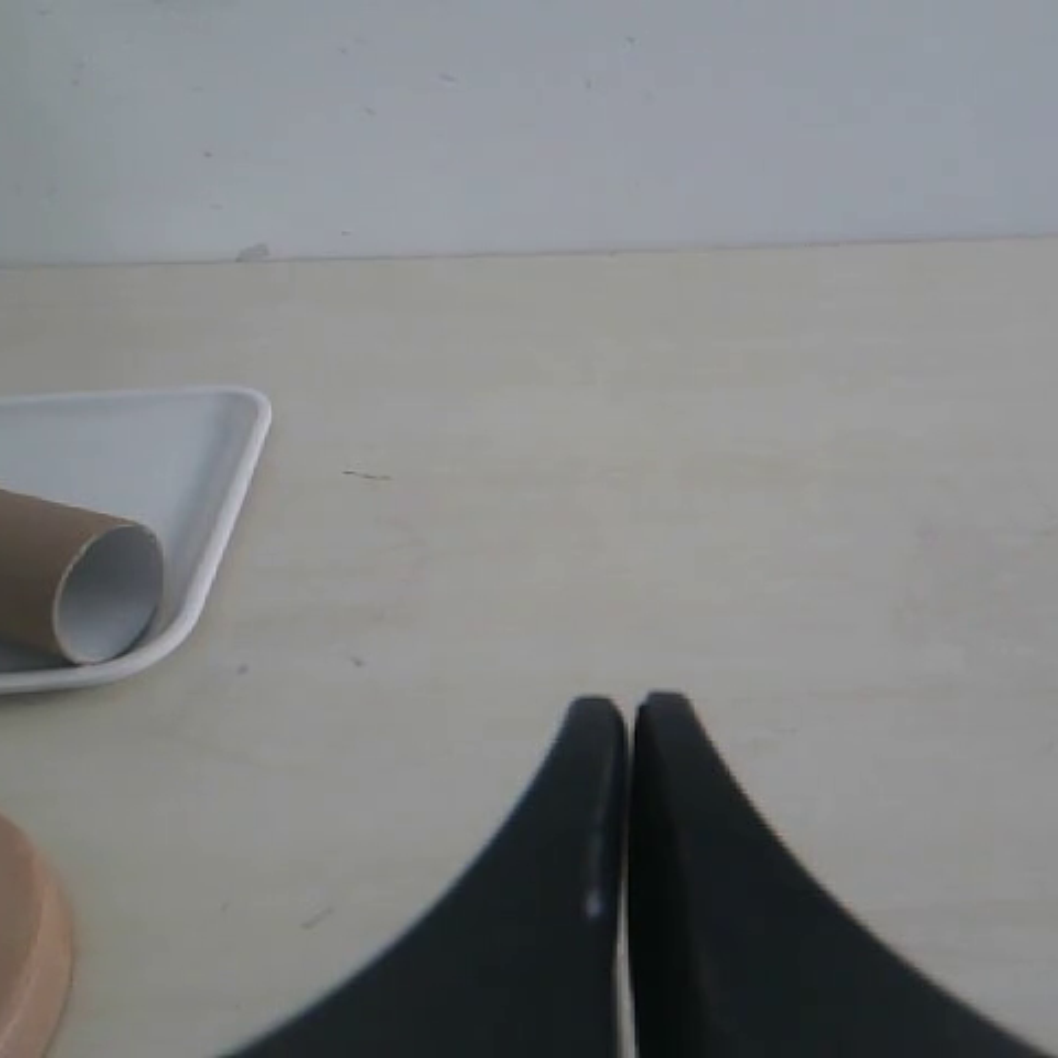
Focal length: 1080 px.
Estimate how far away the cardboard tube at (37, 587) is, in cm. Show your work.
True size: about 5.0 cm
Opposite edges: (23, 650), (58, 504)
Size in pixels = sqrt((58 - 23)^2 + (650 - 504)^2) = 150 px
Depth = focal length * true size / size in pixels = 1080 * 5.0 / 150 = 36.0 cm
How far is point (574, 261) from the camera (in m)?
0.663
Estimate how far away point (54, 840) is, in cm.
32.4
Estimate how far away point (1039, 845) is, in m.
0.312
